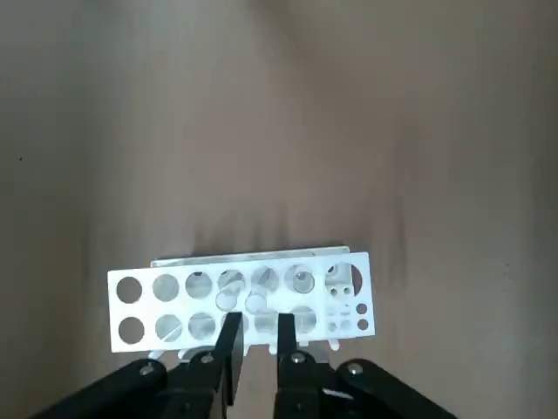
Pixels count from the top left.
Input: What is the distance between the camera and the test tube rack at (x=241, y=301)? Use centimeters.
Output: ~27.9 cm.
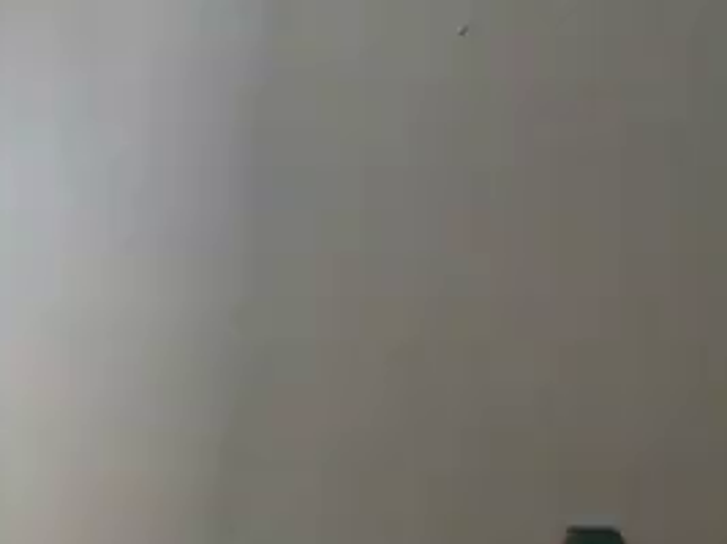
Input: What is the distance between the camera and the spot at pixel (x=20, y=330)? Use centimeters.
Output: ~60.5 cm.
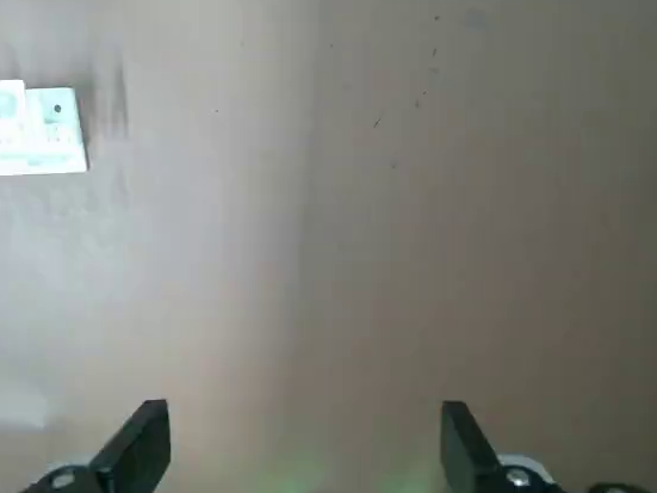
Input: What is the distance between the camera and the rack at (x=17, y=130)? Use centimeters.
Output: ~48.2 cm.
